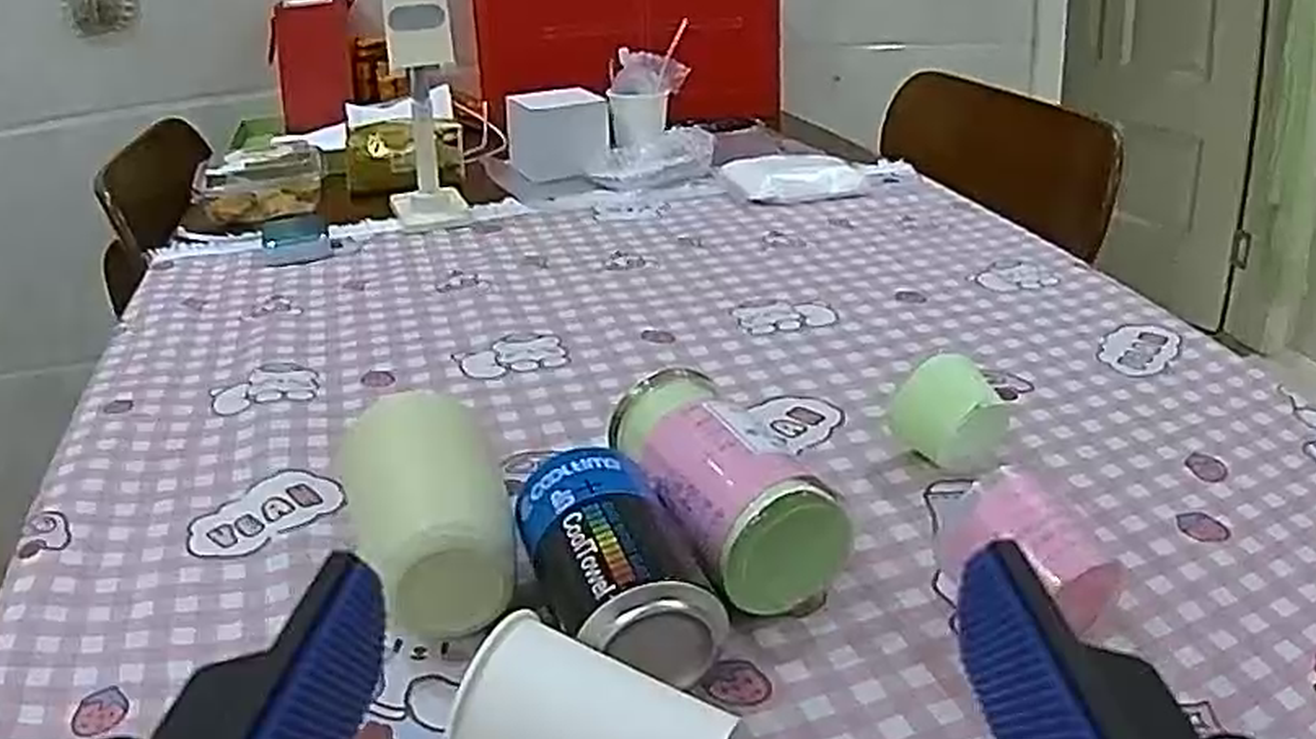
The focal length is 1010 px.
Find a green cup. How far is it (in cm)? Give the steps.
Pixel: (951, 417)
Edge pixels: (930, 461), (977, 367)
Span in the image = √((977 - 930)² + (461 - 367)²) = 105 px
Actual span ≈ 5.8 cm
Distance from the camera = focal length · actual span / span in the image = 1010 · 5.8 / 105 = 55.8 cm
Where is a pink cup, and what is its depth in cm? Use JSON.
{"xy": [1015, 505], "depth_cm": 42.3}
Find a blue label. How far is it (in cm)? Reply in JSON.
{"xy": [562, 482], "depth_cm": 43.6}
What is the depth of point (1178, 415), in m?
0.596
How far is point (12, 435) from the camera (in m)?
1.419
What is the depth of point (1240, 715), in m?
0.352
